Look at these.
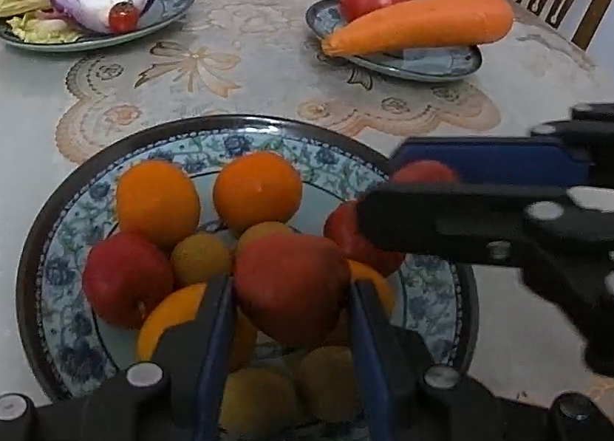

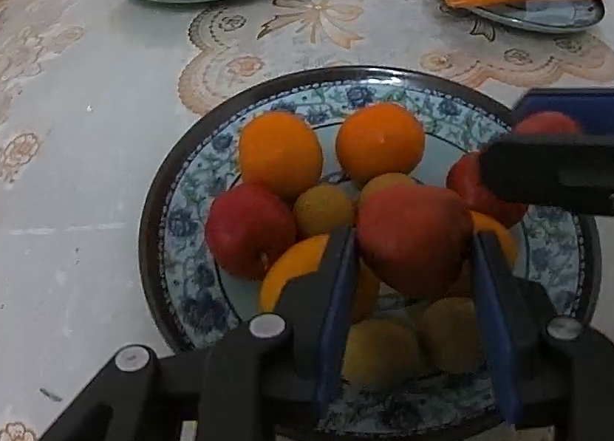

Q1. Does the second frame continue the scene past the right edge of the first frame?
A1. No

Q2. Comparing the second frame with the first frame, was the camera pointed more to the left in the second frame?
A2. Yes

